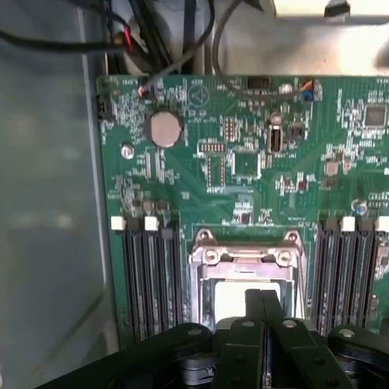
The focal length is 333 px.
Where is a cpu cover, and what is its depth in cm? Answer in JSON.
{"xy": [245, 252], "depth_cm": 20.7}
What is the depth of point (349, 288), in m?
0.213
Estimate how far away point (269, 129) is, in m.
0.183
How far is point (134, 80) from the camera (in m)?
0.191
